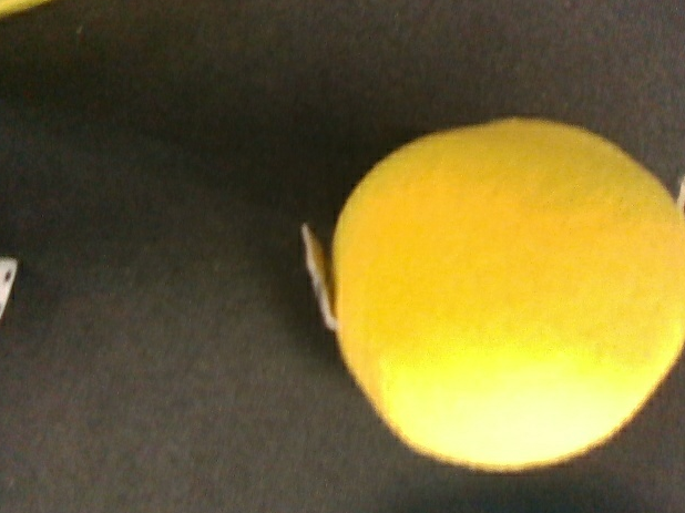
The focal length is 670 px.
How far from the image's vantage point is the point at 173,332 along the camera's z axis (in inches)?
6.61

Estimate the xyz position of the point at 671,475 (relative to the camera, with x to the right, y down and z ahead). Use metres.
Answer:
(0.080, 0.053, 0.165)

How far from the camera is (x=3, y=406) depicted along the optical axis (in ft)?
0.555

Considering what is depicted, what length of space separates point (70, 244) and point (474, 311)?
110 mm

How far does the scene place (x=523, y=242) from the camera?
4.11 inches

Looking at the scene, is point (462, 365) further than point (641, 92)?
No

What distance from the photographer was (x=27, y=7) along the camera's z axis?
16.9 centimetres

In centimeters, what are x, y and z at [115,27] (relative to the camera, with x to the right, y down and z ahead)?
(-5.6, -5.7, 16.8)

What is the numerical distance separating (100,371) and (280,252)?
0.054 metres

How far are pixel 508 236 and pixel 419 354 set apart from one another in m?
0.023

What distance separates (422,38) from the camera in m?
0.166

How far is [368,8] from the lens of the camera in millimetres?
167

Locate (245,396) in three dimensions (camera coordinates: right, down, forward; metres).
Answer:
(-0.024, 0.035, 0.167)

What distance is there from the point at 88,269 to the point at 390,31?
9.5 centimetres

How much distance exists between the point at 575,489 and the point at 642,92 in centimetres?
9.8

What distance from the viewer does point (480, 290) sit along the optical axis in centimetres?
10.4

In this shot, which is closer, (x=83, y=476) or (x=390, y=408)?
(x=390, y=408)

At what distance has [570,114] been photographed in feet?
0.543

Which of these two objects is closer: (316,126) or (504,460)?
(504,460)

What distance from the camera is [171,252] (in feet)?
0.551

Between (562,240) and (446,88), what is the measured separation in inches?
2.90
